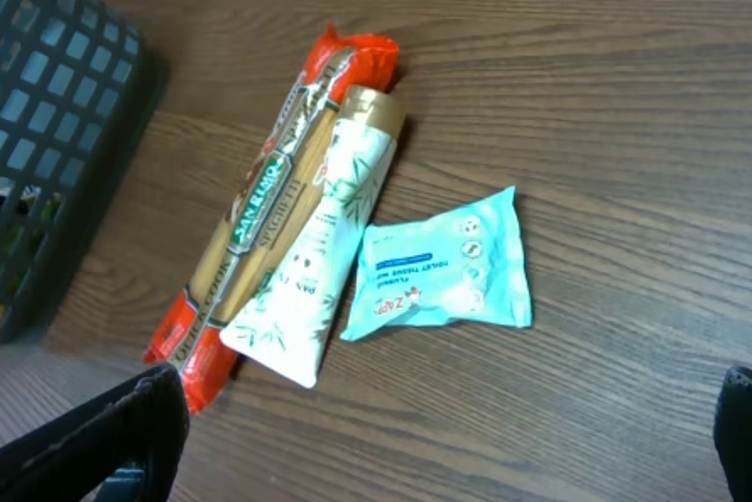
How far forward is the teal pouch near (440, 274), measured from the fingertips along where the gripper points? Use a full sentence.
Looking down the gripper's axis, the fingertips are behind the teal pouch near (440, 274) by 218 mm.
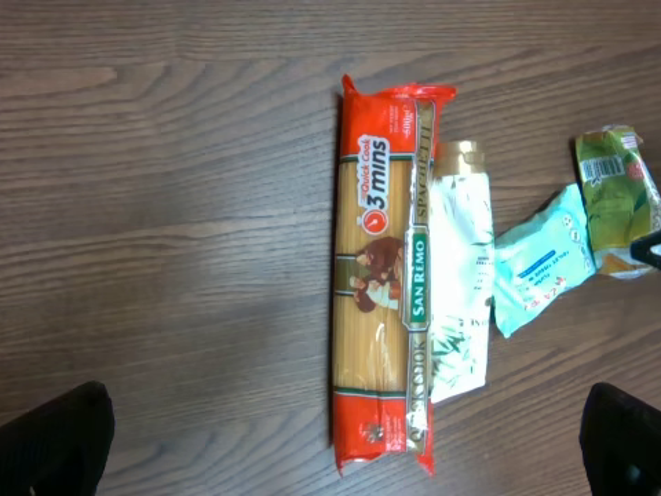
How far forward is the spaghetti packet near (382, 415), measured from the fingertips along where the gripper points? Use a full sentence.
Looking down the gripper's axis, the fingertips are behind the spaghetti packet near (382, 415) by 178 mm.
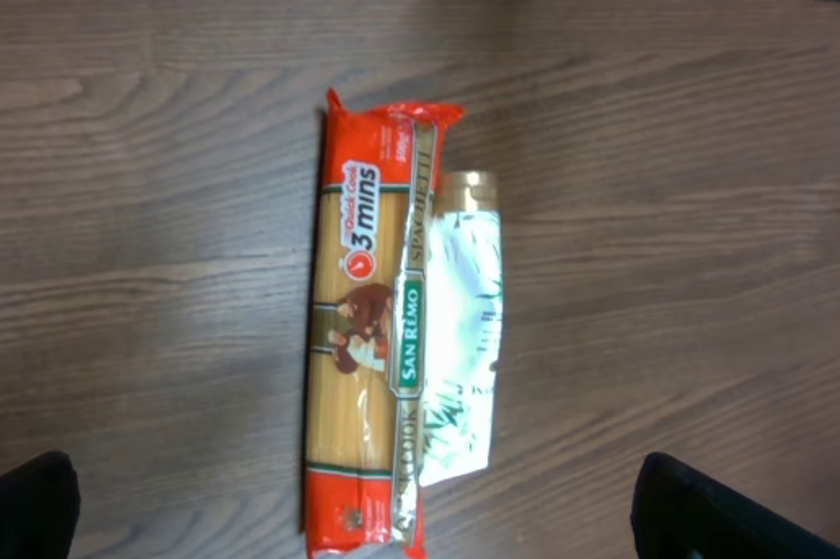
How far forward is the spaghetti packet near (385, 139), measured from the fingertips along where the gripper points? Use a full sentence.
Looking down the gripper's axis, the fingertips are behind the spaghetti packet near (385, 139) by 272 mm.
